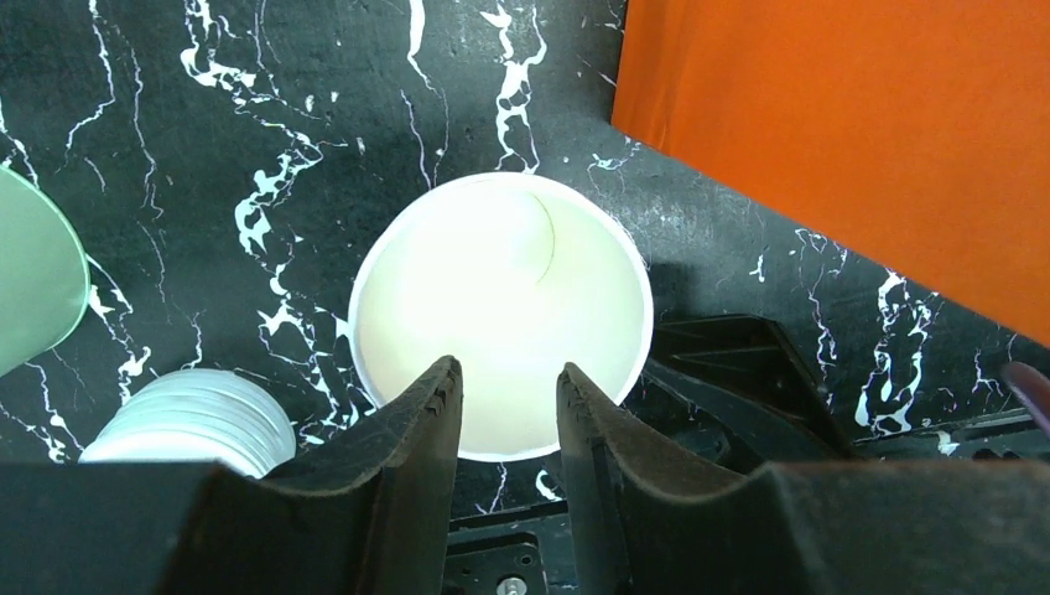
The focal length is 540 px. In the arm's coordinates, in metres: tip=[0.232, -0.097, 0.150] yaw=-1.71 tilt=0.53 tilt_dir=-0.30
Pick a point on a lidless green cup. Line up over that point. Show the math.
Lidless green cup: pixel (45, 285)
Spot straight below the gripper: (490, 271)
Error right in the image ≈ -0.200 m
Error up in the image ≈ -0.008 m
Image right, in the arm's axes = (cos(yaw), sin(yaw)) = (cos(-1.71), sin(-1.71)) = (-0.139, -0.990)
Image up, in the arm's axes = (-sin(yaw), cos(yaw)) = (0.990, -0.139)
Move = error right * image right + error up * image up = -0.200 * (-0.139, -0.990) + (-0.008) * (0.990, -0.139) = (0.020, 0.199) m
New position = tip + move = (0.232, -0.097) + (0.020, 0.199) = (0.252, 0.102) m
Distance to move = sqrt(0.020^2 + 0.199^2) = 0.200 m
Lined up before moving (within 0.02 m)? 0.200 >= 0.02, so no
